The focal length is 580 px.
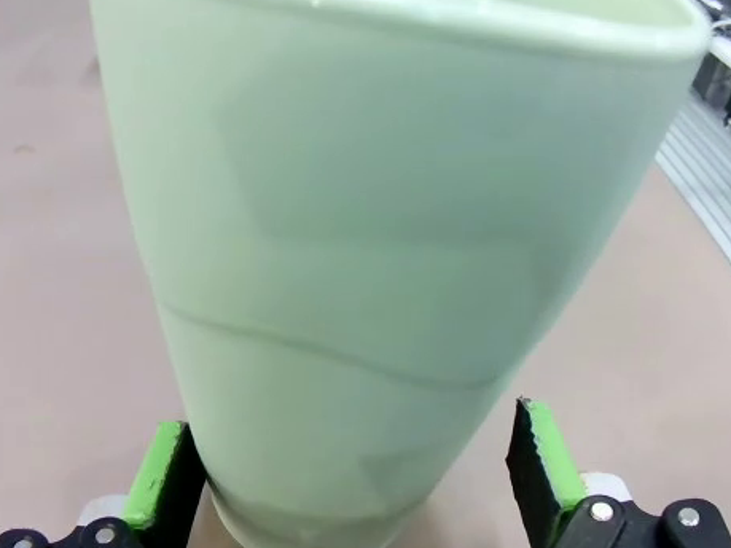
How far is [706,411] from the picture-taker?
22.1cm

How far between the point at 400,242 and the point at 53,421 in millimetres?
164

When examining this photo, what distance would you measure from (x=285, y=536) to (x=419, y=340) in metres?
0.081

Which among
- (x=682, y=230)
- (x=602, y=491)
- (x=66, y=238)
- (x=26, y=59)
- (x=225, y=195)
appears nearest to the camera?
(x=225, y=195)

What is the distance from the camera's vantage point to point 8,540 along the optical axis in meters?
0.088

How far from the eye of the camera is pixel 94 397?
18.5 cm

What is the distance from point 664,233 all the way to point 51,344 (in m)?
0.324

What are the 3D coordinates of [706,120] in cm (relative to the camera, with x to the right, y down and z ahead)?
(57.4, -24.7, 82.5)

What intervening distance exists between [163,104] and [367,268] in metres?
0.030

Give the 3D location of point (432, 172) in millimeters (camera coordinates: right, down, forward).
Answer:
(7, -11, 61)

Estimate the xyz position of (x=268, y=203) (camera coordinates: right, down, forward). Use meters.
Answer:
(-0.011, -0.008, 0.064)

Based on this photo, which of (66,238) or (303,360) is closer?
(303,360)

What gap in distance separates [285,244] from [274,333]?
1.6cm

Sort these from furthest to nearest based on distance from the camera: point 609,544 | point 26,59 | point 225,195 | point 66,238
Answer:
1. point 26,59
2. point 66,238
3. point 609,544
4. point 225,195

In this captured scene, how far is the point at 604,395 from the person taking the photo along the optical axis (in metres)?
0.222

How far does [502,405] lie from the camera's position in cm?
21.2

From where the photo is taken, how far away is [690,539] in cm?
9.0

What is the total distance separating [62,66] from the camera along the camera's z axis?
35.8cm

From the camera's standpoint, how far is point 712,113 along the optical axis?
2.806 ft

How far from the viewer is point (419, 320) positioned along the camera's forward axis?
7.5 centimetres

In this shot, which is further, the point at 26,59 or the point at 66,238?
the point at 26,59

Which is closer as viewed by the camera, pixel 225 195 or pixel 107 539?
pixel 225 195
